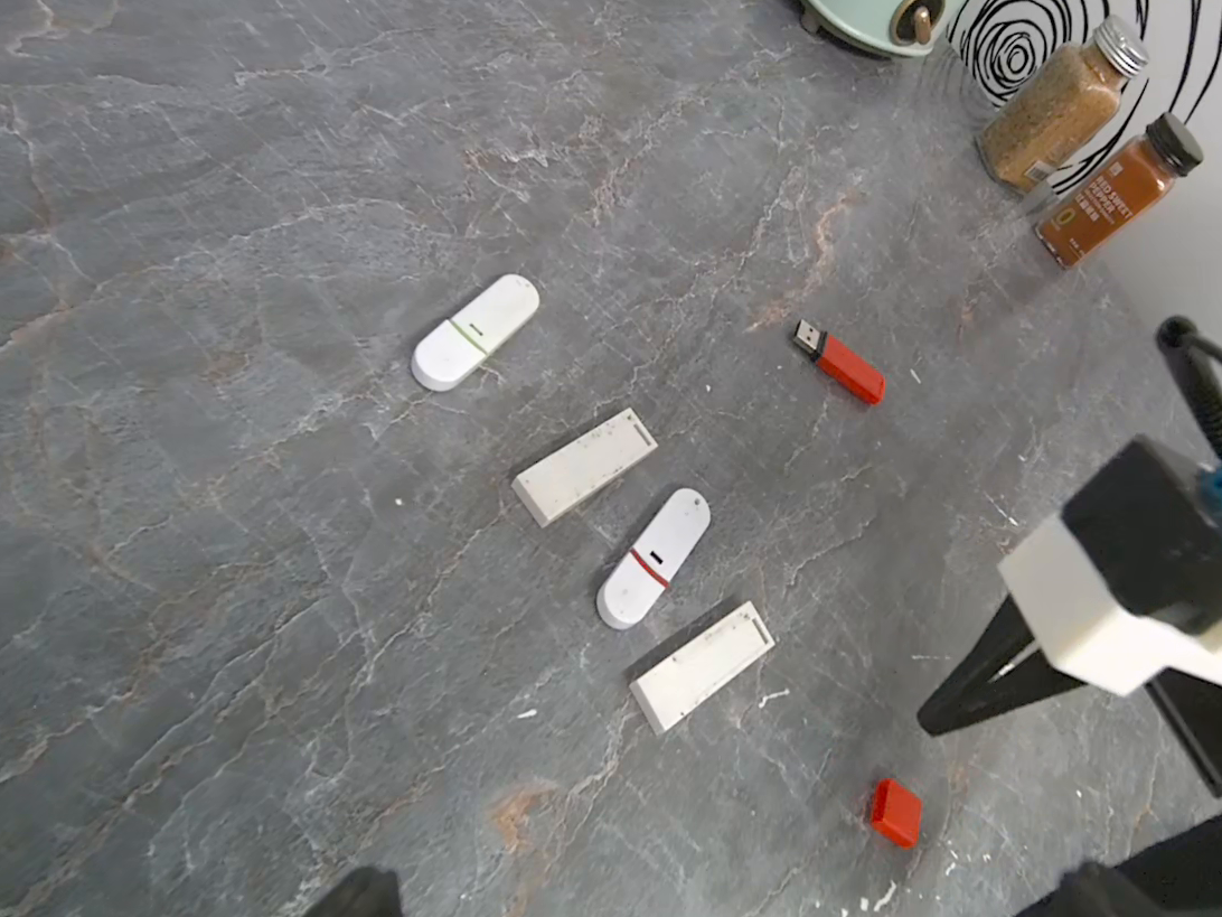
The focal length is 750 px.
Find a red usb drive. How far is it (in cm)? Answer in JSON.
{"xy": [816, 345], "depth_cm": 36.8}
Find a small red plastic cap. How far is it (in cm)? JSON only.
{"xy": [899, 807], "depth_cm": 27.3}
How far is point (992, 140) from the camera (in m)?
0.584
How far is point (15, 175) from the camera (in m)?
0.211
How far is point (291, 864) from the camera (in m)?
0.180
